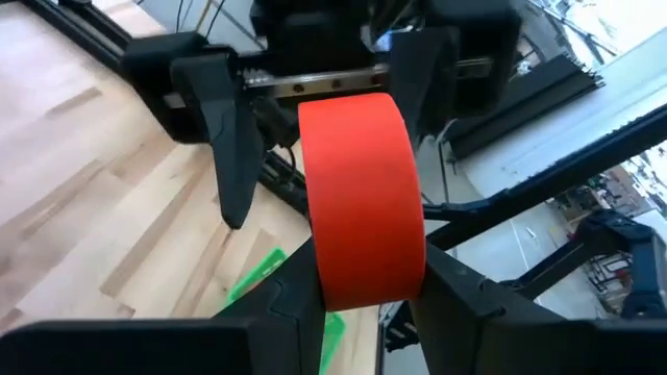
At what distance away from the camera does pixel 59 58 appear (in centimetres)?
53.6

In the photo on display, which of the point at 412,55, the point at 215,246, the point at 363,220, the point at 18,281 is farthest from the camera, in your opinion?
the point at 215,246

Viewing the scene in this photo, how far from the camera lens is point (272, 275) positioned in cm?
7.5

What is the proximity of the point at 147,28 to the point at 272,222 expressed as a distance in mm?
570

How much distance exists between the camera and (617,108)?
3.574 m

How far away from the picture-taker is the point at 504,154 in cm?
437.9

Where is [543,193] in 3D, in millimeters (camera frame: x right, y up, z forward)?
(319, -2, 516)

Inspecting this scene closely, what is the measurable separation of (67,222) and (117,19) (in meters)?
0.546

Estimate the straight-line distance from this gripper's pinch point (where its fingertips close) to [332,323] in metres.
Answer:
0.468

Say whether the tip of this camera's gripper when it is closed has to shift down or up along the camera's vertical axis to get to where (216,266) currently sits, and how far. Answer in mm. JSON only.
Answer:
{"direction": "down", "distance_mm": 95}

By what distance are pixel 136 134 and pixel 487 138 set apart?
181.58 inches

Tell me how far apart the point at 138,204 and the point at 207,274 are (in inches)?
5.63

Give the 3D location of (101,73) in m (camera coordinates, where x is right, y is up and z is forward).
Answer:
(-0.408, 0.206, 0.580)

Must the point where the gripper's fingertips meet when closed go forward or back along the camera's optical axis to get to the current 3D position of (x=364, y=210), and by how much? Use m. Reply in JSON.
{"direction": "back", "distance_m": 0.030}

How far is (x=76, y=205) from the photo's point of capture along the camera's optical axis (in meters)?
0.427

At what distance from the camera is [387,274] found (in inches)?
3.26

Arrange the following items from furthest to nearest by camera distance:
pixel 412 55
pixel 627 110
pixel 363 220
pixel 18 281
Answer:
pixel 627 110 → pixel 18 281 → pixel 412 55 → pixel 363 220

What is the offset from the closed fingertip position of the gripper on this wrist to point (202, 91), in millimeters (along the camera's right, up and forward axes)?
(-74, 67, 52)

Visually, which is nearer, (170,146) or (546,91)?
(170,146)

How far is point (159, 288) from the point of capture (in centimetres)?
43.9

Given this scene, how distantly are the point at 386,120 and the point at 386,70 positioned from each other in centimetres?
8.5

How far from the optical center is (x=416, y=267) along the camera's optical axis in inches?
3.27

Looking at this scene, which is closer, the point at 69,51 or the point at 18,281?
the point at 18,281

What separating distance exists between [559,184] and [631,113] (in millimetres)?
4141

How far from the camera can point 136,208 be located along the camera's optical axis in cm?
48.0

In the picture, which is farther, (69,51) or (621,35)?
(621,35)

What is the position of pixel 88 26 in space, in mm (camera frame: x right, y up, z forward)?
(-446, 297, 599)
